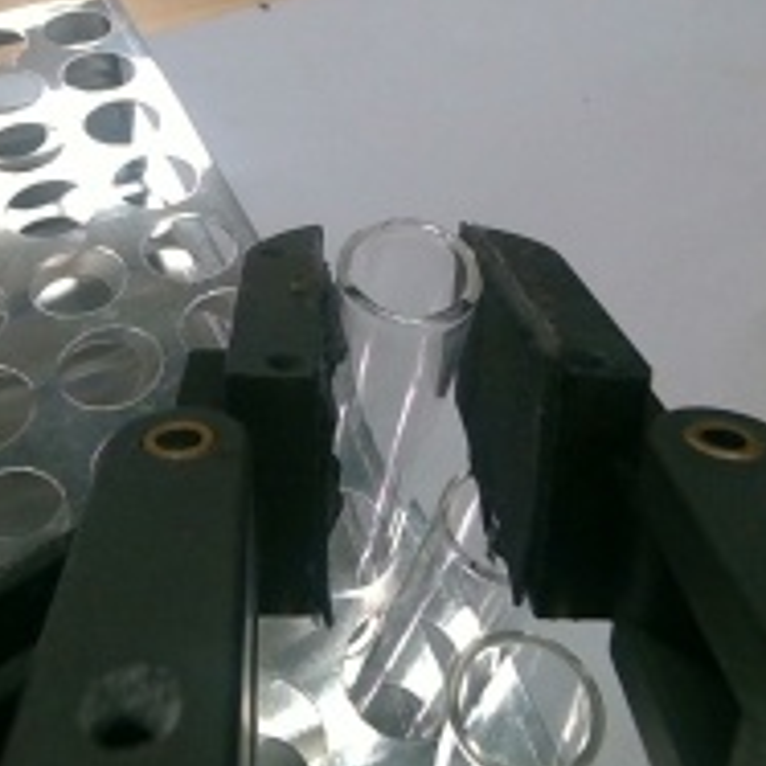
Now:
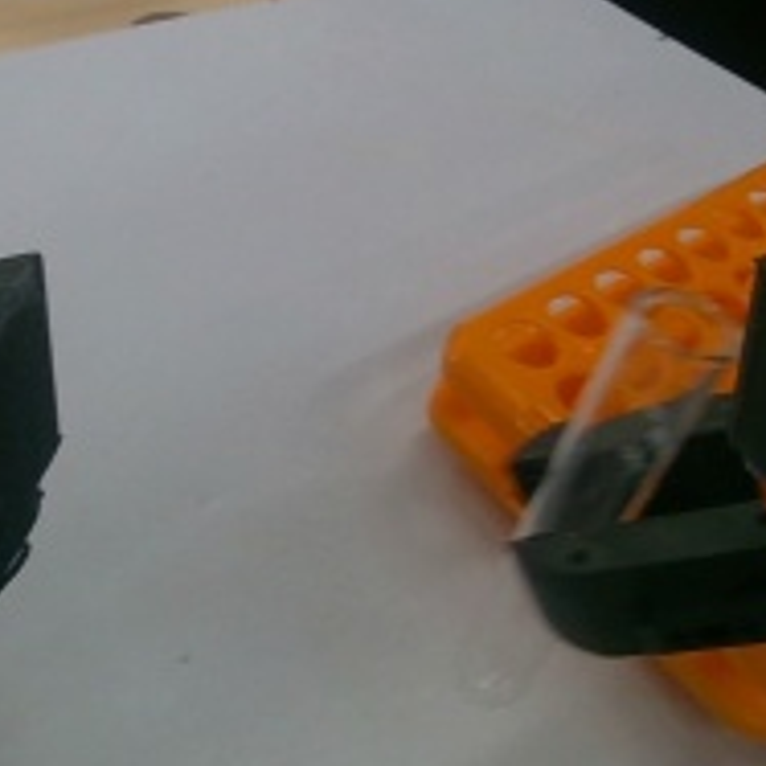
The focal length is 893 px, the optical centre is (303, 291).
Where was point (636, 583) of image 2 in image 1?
moved
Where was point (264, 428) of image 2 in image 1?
[698, 362]
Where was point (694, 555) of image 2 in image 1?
moved
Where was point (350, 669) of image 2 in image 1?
out of view
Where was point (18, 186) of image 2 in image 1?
[396, 111]
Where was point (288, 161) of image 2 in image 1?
[667, 85]
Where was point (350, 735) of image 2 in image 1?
out of view
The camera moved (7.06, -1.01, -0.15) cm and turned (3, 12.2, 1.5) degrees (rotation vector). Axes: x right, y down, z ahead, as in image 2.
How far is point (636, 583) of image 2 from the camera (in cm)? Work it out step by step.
In image 1: it moved, so can't triangulate
Depth ≈ 13.3 cm
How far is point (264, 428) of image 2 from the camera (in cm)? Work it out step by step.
In image 1: (698, 362)
Lens distortion: small
Corrected for the turn = (698, 362) rotated by (-3, -12.2, -1.5) degrees = (491, 396)
Shift in x = 491 - 264 = 227 px
Pixels from centre = 491 - 303 = 188 px
Depth = (focal length * move right - pixels from centre * move ahead) / shift = (893 * 7.06 - 188 * (-0.15)) / 227 = (6304.58 - (-28.2)) / 227 = 6332.78 / 227 = 27.9 cm
